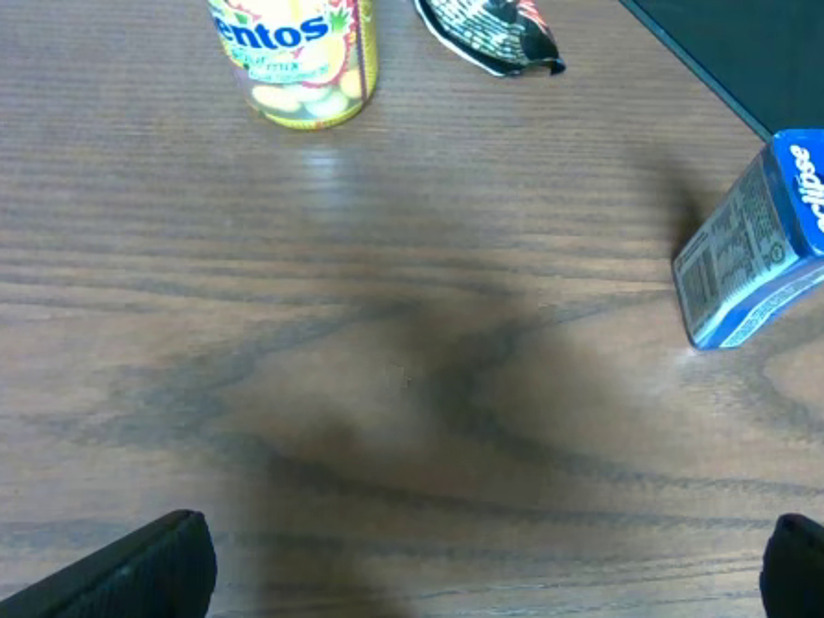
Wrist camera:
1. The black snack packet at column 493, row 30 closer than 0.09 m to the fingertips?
No
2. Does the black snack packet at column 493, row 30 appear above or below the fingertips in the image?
Above
